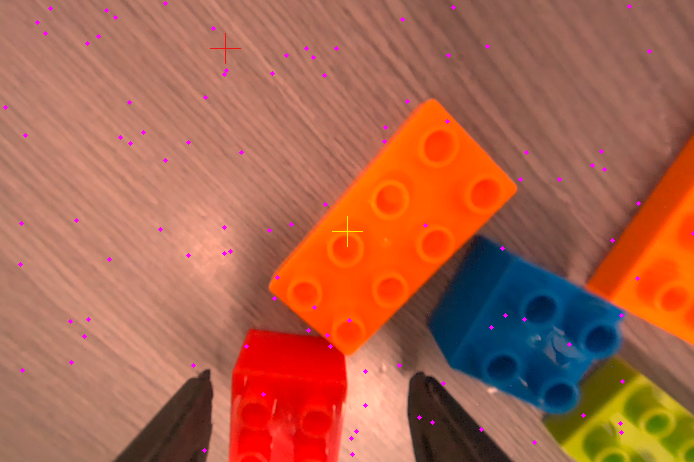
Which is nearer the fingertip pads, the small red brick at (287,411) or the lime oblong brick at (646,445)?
the small red brick
